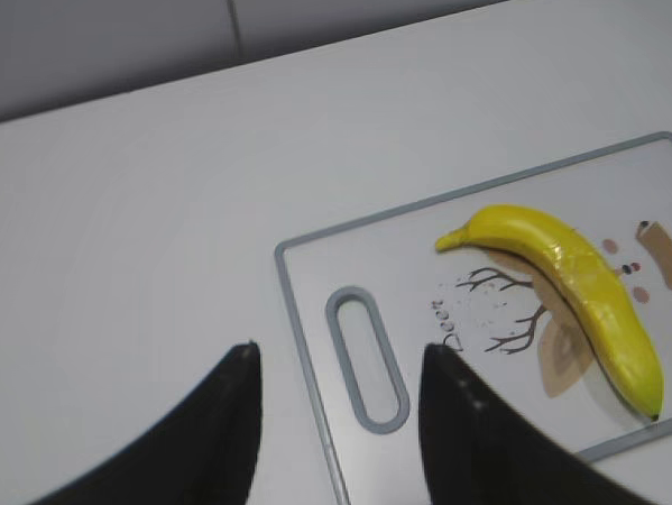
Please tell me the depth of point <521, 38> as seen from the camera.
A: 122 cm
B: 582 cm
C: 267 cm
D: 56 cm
D: 56 cm
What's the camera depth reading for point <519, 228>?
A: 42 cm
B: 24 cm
A: 42 cm
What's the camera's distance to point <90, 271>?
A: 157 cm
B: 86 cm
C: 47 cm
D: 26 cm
C: 47 cm
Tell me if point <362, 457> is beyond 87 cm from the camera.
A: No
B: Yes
A: No
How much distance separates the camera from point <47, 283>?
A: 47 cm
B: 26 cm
A: 47 cm
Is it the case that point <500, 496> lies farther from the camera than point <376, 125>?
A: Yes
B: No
B: No
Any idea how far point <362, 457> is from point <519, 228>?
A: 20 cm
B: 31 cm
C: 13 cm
A: 20 cm
